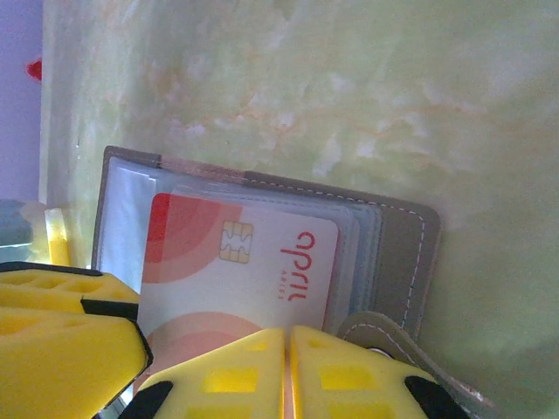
<question>In a per-half count of items, which half's total, left or right, does the grey bifold card holder near [389, 235] not add to? Format: JSON</question>
<answer>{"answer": "left"}</answer>
<question>With the camera held level facing north, which way from centre lies the grey bifold card holder near [389, 235], west or east? Format: JSON</question>
<answer>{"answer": "east"}</answer>
